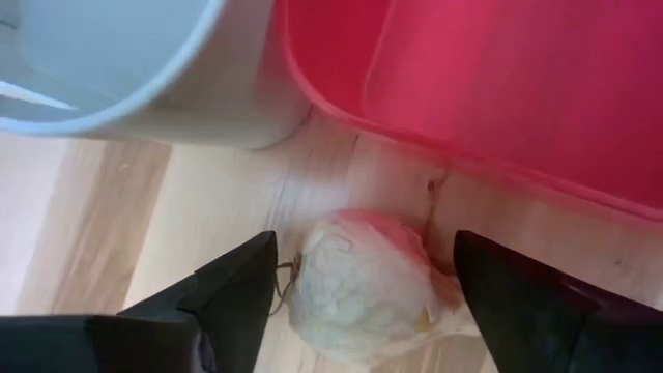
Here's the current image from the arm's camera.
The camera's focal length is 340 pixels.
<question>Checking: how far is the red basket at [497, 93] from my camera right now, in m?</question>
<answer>Maybe 0.110 m.</answer>
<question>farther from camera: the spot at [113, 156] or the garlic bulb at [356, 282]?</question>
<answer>The farther one is the spot at [113, 156].</answer>
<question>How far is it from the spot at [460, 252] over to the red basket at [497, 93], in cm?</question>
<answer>Just about 5.4 cm.</answer>
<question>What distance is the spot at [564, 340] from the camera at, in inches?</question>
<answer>2.4 in.</answer>
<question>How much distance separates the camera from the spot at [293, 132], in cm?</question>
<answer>Roughly 11.7 cm from the viewpoint.</answer>
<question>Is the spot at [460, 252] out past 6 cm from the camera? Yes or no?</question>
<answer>Yes</answer>
